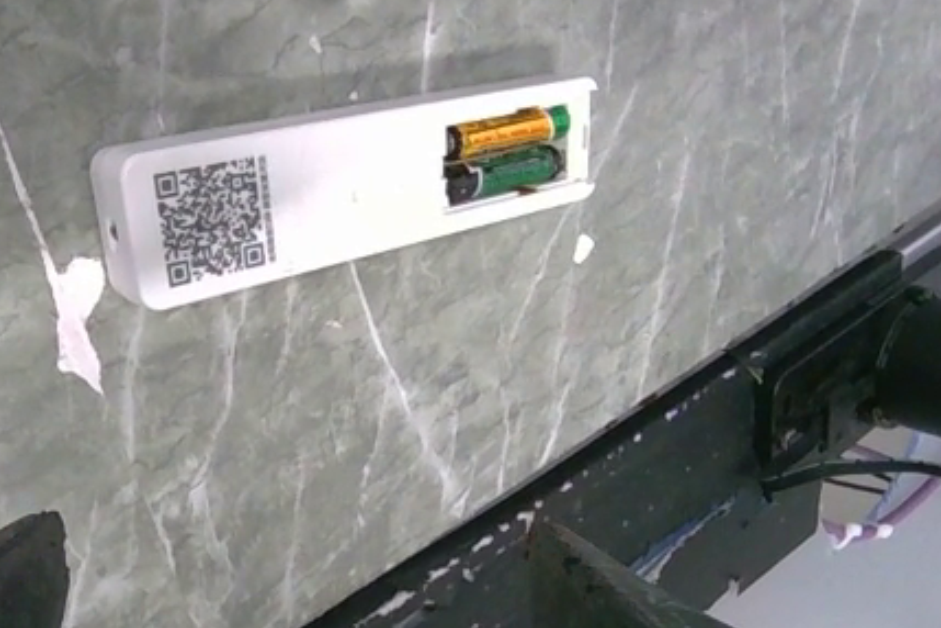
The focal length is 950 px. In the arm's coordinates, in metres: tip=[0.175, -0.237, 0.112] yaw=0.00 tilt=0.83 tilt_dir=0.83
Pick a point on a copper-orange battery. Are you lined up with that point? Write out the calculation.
Copper-orange battery: pixel (529, 126)
Going straight down, the gripper lands at: (55, 392)
Offset right in the picture: about 0.132 m
Offset up in the picture: about 0.062 m
Picture right, in the arm's axes = (cos(yaw), sin(yaw)) = (cos(0.00), sin(0.00)) = (1.000, 0.000)
Picture up, in the arm's axes = (-sin(yaw), cos(yaw)) = (0.000, 1.000)
Move = offset right * picture right + offset up * picture up = 0.132 * (1.000, 0.000) + 0.062 * (0.000, 1.000) = (0.132, 0.062) m
Goal = tip + move = (0.175, -0.237) + (0.132, 0.062) = (0.307, -0.175) m
Distance to move = sqrt(0.132^2 + 0.062^2) = 0.146 m
Lined up (within 0.02 m)? 0.146 >= 0.02, so no
